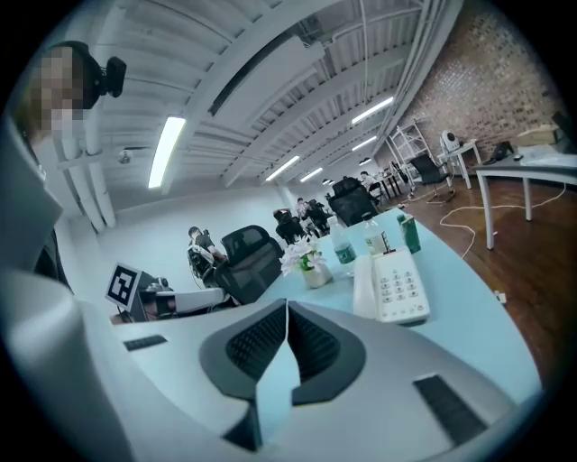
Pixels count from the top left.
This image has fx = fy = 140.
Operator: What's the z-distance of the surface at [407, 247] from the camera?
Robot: 309 millimeters, roughly.
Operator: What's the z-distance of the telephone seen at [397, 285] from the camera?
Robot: 253 millimeters, roughly.
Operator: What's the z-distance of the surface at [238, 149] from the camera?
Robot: 2740 millimeters, roughly.
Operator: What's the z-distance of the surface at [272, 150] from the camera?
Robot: 3422 millimeters, roughly.
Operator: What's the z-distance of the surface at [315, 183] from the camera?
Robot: 4767 millimeters, roughly.
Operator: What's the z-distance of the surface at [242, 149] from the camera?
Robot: 2803 millimeters, roughly.
